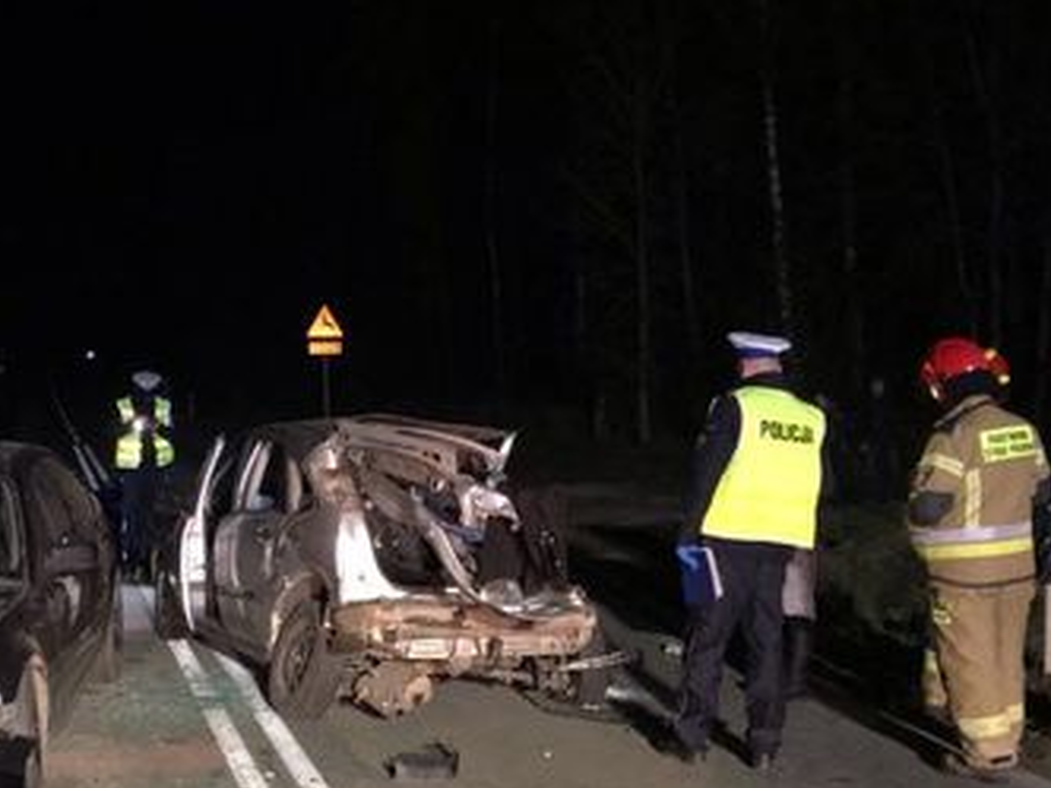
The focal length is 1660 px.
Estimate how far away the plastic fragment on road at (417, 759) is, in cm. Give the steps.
Endpoints: (383, 762), (460, 761)
Real span ≈ 35.4 cm
Apparent span = sqrt((460 - 383)^2 + (762 - 761)^2) = 77 px
Depth = focal length * real span / apparent span = 1660 * 35.4 / 77 = 763.2 cm
